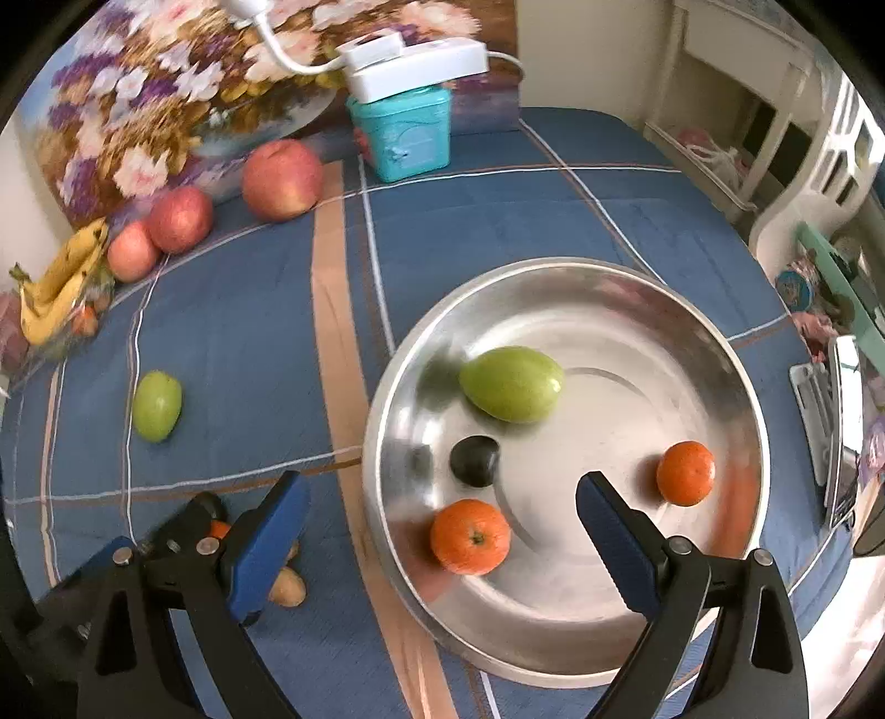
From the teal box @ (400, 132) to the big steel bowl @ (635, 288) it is twenty-two centimetres.
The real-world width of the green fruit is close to five centimetres.
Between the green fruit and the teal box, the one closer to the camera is the green fruit.
